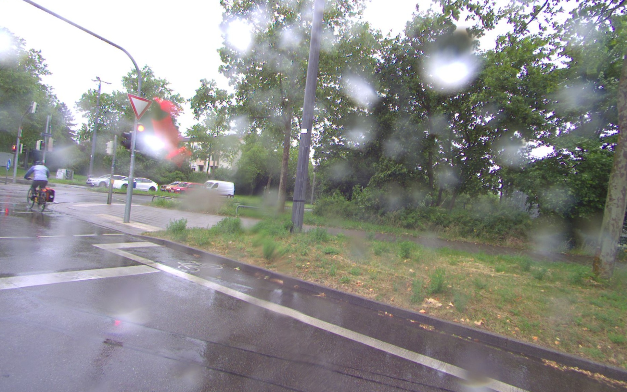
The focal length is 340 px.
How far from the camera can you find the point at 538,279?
6668 millimetres

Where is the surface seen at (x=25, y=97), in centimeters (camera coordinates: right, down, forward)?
(-3287, -1086, 3870)

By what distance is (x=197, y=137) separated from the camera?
4810cm

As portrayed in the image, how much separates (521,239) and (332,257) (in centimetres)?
943

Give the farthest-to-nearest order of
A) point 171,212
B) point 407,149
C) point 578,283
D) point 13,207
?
point 407,149 > point 171,212 > point 13,207 > point 578,283

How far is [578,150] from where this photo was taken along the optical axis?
14.7m

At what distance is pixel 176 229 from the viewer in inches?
365

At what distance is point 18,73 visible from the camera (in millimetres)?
39181

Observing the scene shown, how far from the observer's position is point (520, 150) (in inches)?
693

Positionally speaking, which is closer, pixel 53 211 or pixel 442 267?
pixel 442 267

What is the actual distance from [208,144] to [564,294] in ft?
162

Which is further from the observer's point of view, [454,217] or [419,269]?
[454,217]

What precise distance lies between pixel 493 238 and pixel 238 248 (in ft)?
34.0

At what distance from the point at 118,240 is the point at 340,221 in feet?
34.6

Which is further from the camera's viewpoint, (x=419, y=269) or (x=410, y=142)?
(x=410, y=142)

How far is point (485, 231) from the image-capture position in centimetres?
1354

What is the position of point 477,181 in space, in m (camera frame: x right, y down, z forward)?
(7.57, -0.63, 15.64)

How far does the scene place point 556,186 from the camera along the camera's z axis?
43.7 feet

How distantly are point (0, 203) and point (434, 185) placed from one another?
73.3 ft

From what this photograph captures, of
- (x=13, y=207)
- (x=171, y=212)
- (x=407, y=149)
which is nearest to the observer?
(x=13, y=207)

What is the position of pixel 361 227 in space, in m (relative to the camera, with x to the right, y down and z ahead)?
(2.09, 1.31, 14.73)

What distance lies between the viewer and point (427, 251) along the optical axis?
8.78m

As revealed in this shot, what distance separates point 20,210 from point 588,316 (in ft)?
48.0
